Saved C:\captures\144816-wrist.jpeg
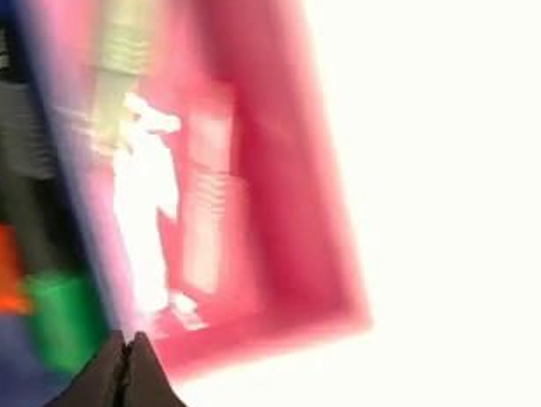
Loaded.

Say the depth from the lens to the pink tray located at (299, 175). around 23.8 centimetres
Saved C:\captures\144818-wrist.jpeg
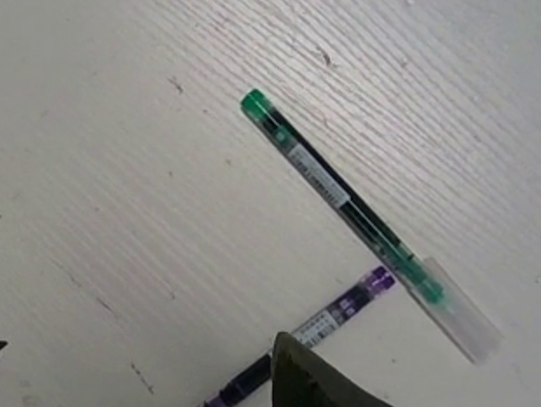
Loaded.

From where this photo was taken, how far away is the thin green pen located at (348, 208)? around 28.4 centimetres
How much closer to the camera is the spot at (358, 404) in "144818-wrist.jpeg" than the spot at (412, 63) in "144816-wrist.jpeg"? 21.7 centimetres
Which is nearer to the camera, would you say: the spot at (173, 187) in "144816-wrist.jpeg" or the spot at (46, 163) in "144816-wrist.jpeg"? the spot at (46, 163) in "144816-wrist.jpeg"
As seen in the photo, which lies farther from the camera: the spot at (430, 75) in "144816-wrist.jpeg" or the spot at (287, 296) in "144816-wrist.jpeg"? the spot at (430, 75) in "144816-wrist.jpeg"
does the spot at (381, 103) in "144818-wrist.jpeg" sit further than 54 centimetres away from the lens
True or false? false
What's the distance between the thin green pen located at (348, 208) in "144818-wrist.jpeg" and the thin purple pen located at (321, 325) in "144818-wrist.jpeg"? around 4.8 centimetres
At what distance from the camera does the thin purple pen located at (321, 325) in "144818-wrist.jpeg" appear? around 28.2 centimetres
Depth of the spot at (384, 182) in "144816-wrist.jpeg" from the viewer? around 31.6 centimetres
